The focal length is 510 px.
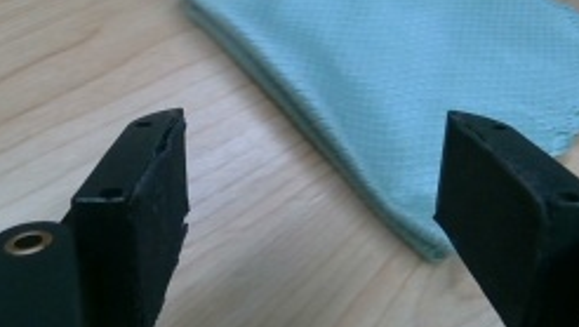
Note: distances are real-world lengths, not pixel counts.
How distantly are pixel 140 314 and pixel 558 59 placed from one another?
175 mm

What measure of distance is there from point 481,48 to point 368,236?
86 millimetres

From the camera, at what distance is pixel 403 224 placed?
14.0 centimetres

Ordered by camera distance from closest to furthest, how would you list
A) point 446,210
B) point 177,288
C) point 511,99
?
1. point 446,210
2. point 177,288
3. point 511,99

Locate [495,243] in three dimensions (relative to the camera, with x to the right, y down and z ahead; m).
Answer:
(0.032, 0.012, 0.083)

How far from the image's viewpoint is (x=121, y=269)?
7.1 cm

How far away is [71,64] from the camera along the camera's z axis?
0.152 meters

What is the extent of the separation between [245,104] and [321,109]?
2.3 centimetres

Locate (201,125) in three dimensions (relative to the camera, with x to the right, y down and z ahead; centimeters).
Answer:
(-2.6, -1.1, 15.0)

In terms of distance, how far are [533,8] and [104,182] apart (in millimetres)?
189

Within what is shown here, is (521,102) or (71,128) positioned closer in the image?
(71,128)

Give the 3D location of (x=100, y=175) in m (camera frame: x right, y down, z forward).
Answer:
(-0.028, 0.002, 0.073)

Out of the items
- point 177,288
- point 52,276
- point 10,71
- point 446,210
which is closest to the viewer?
point 52,276

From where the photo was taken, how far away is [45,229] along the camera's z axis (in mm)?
68

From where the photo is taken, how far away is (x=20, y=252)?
64 millimetres

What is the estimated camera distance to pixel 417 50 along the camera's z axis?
0.581 feet

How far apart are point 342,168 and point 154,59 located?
0.223ft

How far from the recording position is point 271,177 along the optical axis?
146 mm

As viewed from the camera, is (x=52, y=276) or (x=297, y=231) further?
(x=297, y=231)

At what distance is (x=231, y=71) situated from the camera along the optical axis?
162 mm

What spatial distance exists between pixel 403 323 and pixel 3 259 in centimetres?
9.8

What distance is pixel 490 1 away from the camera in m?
0.198
